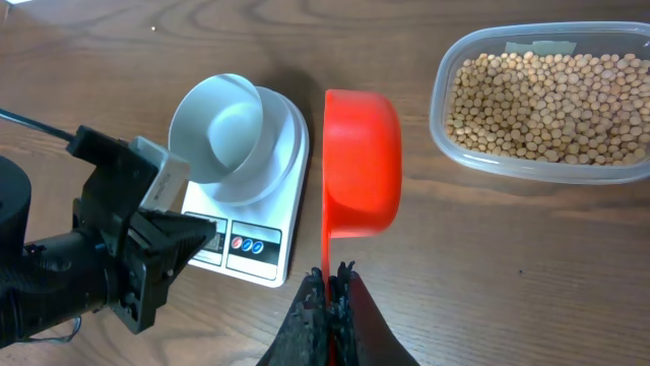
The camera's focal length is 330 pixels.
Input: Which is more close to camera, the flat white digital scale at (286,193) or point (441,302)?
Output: Point (441,302).
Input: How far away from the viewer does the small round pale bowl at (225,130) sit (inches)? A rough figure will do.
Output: 15 inches.
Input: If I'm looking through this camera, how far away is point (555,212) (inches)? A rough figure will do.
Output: 11 inches.
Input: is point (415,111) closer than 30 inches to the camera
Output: Yes.
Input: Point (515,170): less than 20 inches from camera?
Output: Yes.
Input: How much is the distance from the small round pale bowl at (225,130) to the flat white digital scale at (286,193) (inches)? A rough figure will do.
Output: 4 inches.
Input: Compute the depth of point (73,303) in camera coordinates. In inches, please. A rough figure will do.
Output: 8 inches.
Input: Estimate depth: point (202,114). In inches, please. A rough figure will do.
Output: 15 inches.
